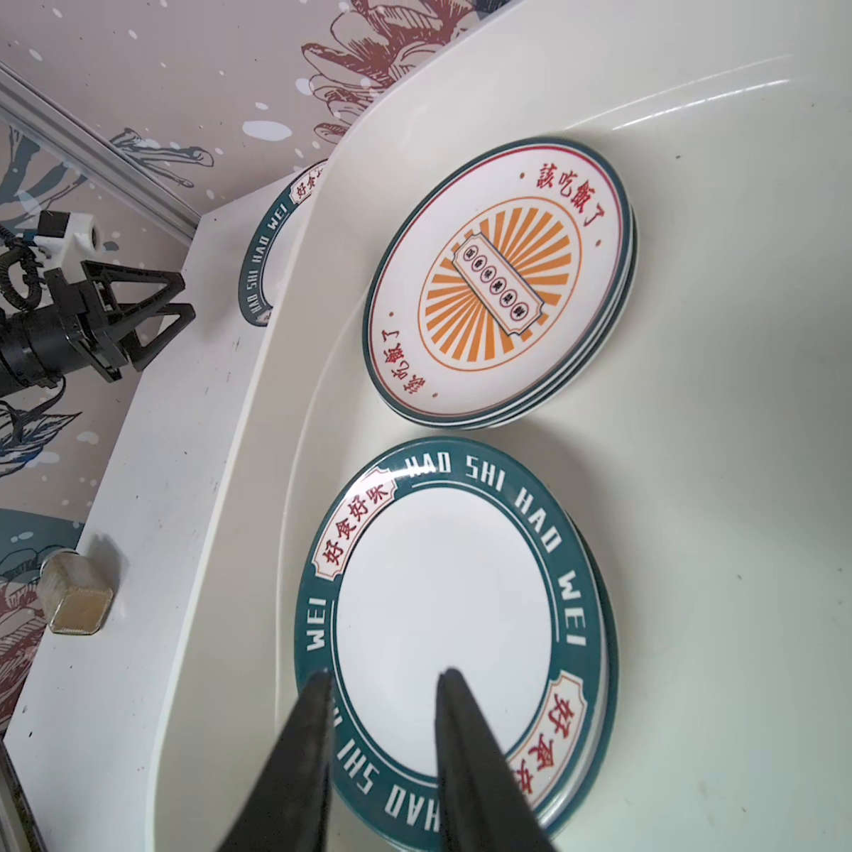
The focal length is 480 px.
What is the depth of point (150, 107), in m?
0.58
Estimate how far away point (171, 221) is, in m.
0.75
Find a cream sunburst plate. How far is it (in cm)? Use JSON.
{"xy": [500, 284], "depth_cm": 29.8}
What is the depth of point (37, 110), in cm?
61.1
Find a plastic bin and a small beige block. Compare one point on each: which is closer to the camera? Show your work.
Plastic bin: pixel (811, 441), depth ≈ 19.1 cm
Small beige block: pixel (77, 602), depth ≈ 49.6 cm
Comparison: 19.1 < 49.6
Closer: plastic bin
